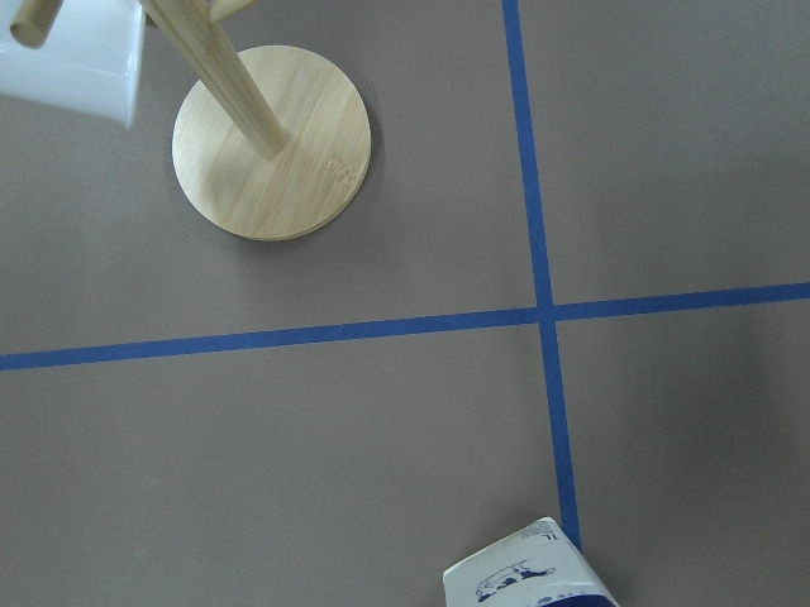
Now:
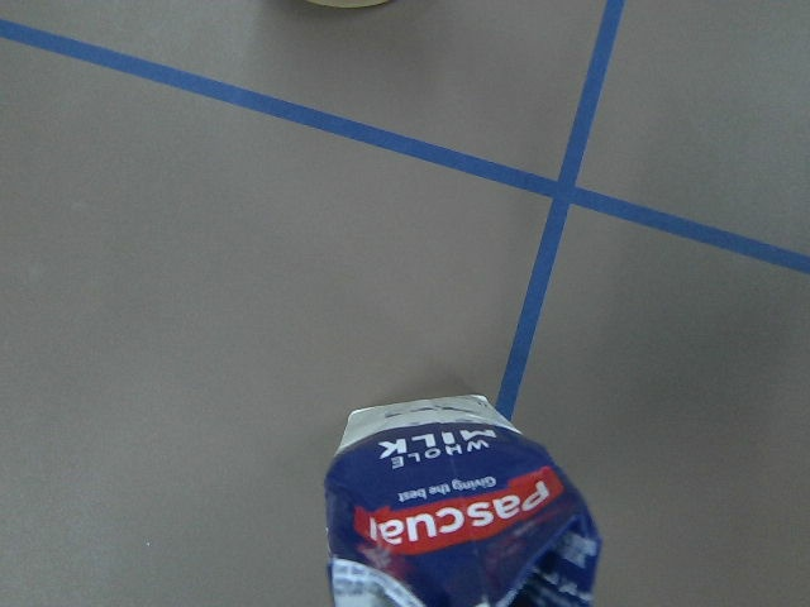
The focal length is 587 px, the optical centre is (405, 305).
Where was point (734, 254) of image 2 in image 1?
[711, 309]
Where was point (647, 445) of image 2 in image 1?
[703, 503]
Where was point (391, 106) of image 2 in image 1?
[376, 299]
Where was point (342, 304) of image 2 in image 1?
[399, 481]
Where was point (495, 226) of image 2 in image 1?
[500, 366]
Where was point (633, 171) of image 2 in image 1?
[597, 273]
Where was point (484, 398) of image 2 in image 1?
[549, 519]
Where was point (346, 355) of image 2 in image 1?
[419, 525]
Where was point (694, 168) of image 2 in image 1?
[647, 250]
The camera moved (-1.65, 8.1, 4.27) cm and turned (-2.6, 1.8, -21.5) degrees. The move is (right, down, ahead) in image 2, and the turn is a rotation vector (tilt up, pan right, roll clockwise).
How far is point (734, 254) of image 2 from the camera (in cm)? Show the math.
In image 1: (711, 309)
Lens distortion: small
Corrected for the turn = (711, 309) rotated by (2.6, -1.8, 21.5) degrees = (670, 390)
Parallax in y = 390 - 254 = 136 px
Pixels from centre = 390 - 305 = 85 px
Depth = (focal length * move down - pixels from centre * move ahead) / parallax = (587 * 8.1 - 85 * 4.27) / 136 = (4754.7 - 362.95) / 136 = 4391.75 / 136 = 32.3 cm
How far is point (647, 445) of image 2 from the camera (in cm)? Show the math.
In image 1: (703, 503)
Lens distortion: small
Corrected for the turn = (703, 503) rotated by (2.6, -1.8, 21.5) degrees = (591, 561)
Parallax in y = 561 - 445 = 116 px
Pixels from centre = 561 - 305 = 256 px
Depth = (focal length * move down - pixels from centre * move ahead) / parallax = (587 * 8.1 - 256 * 4.27) / 116 = (4754.7 - 1093.12) / 116 = 3661.58 / 116 = 31.6 cm
